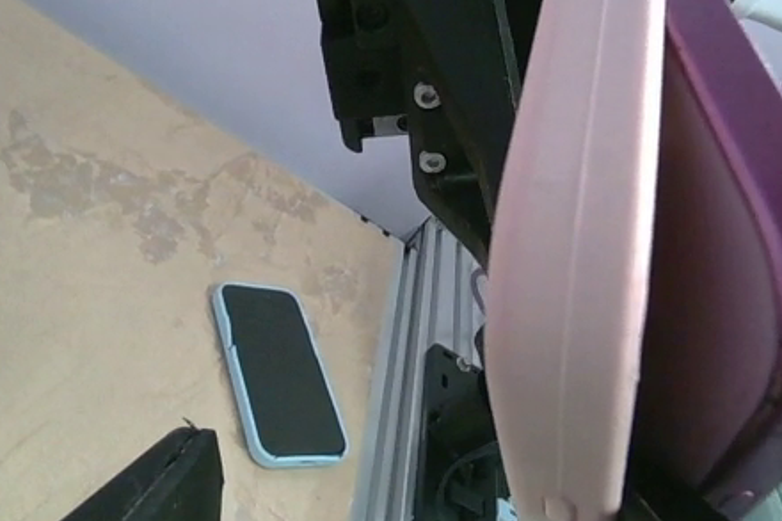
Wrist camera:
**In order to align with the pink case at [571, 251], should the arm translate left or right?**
Hmm, right.

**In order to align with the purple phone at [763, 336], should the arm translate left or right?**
Hmm, right.

